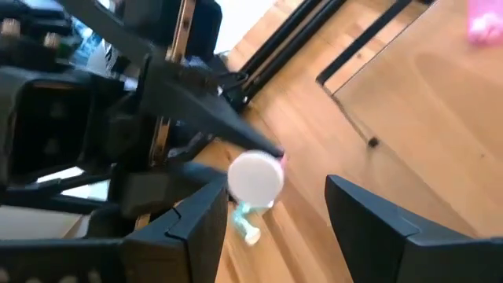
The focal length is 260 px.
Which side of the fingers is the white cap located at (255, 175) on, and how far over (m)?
0.011 to the left
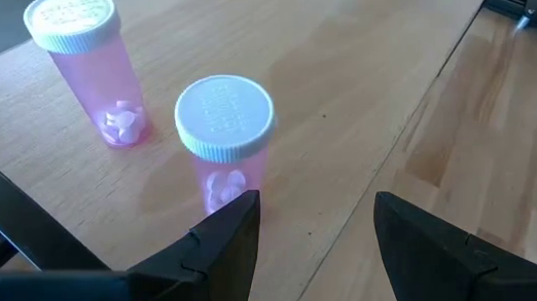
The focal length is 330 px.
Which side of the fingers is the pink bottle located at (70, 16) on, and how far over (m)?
0.080 to the left
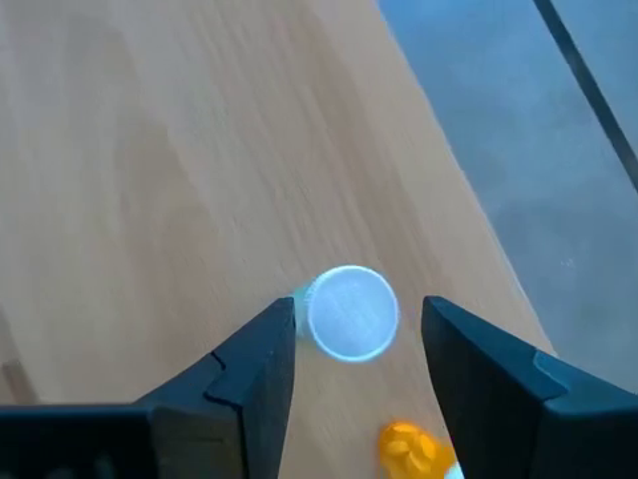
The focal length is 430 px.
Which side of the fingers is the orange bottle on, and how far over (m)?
0.026 to the right
